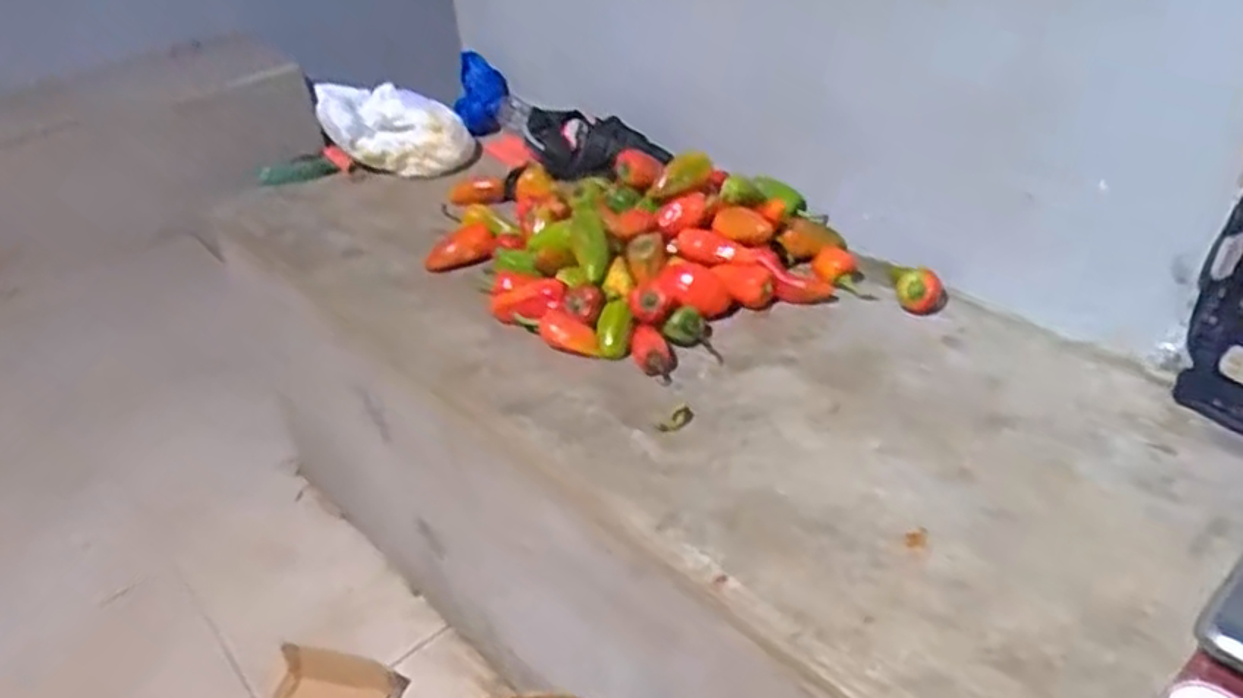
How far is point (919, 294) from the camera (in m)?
0.92
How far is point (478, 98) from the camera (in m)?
1.35
